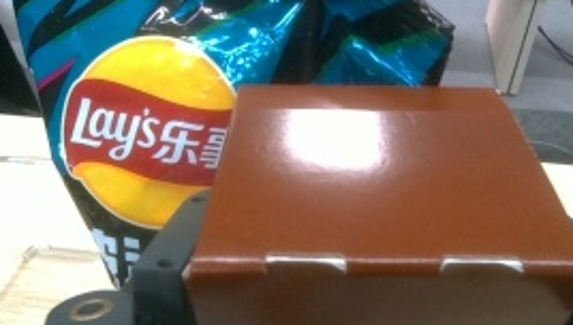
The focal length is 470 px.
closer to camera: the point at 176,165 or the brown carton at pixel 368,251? the brown carton at pixel 368,251
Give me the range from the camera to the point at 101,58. 0.139 m
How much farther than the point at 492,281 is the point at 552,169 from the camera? 0.283 m
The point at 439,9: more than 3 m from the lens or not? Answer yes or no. no
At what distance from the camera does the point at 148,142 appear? 0.135 m
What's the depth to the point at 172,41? 0.132 m
